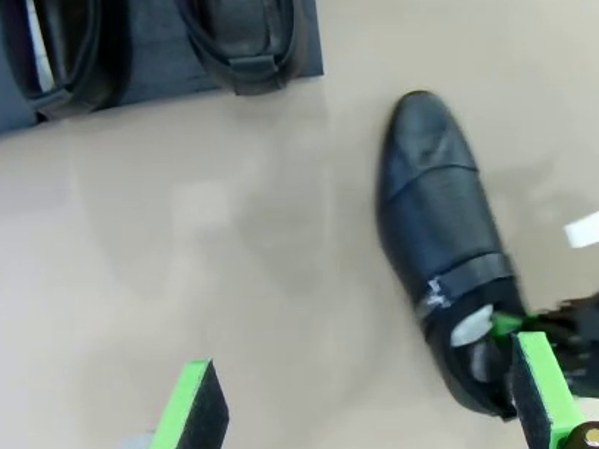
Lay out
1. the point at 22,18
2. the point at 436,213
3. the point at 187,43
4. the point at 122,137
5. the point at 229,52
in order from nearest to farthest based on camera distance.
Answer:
the point at 229,52, the point at 22,18, the point at 187,43, the point at 436,213, the point at 122,137

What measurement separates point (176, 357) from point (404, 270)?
0.696 feet

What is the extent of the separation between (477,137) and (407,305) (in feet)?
0.533

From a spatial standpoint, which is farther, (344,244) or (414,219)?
(344,244)

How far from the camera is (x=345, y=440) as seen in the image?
1.544 ft

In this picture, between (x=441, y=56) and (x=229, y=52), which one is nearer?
(x=229, y=52)

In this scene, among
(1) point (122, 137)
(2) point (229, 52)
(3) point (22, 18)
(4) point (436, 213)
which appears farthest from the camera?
(1) point (122, 137)

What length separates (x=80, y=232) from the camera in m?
0.440

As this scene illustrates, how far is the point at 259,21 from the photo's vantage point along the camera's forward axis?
27.8cm

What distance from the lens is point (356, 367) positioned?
464mm

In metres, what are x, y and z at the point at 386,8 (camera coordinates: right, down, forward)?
(0.073, -0.188, 0.433)

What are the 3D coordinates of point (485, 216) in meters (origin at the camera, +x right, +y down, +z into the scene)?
(0.143, -0.006, 0.394)

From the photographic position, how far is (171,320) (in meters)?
0.452

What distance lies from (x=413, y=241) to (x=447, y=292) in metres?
0.047

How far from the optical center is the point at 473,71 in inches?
17.38

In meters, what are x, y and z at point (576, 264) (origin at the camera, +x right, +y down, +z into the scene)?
(0.265, 0.041, 0.465)

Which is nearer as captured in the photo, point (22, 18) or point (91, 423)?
point (22, 18)

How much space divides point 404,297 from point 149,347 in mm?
230

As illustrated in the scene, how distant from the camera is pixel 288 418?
1.528ft

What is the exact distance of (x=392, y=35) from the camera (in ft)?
1.429

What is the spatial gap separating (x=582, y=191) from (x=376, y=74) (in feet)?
0.743

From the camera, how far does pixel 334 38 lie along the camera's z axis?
0.434 meters

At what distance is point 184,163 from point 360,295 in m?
0.188
